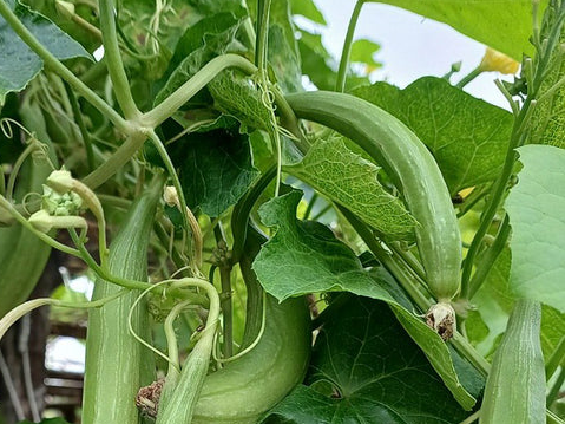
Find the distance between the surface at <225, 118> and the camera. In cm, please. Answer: Somewhere near 84.5 cm.
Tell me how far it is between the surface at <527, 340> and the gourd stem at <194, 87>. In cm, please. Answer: That's roughly 26.7 cm.
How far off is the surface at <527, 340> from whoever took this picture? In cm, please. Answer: Its depth is about 71.7 cm.
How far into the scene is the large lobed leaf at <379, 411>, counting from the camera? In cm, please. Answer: Estimated at 80.4 cm.
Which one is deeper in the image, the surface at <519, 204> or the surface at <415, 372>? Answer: The surface at <415, 372>.
